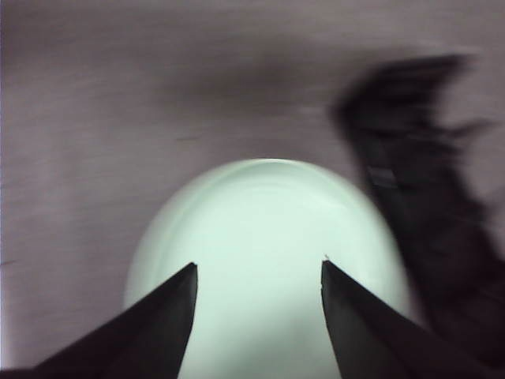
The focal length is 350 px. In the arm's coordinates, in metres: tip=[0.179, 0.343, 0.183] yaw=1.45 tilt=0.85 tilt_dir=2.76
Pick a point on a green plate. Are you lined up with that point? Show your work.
Green plate: at (259, 212)
Going straight down, the gripper lands at: (198, 316)
Offset right in the picture ≈ 0.041 m
Offset up in the picture ≈ 0.078 m
Picture right, in the arm's axes = (cos(yaw), sin(yaw)) = (cos(1.45), sin(1.45)) = (0.121, 0.993)
Picture up, in the arm's axes = (-sin(yaw), cos(yaw)) = (-0.993, 0.121)
Move = offset right · picture right + offset up · picture up = 0.041 · (0.121, 0.993) + 0.078 · (-0.993, 0.121) = (-0.072, 0.050) m
New position = tip + move = (0.179, 0.343) + (-0.072, 0.050) = (0.107, 0.393) m
Distance to move = √((-0.072)² + 0.050²) = 0.088 m
Lined up (within 0.02 m)? 0.088 ≥ 0.02, so no
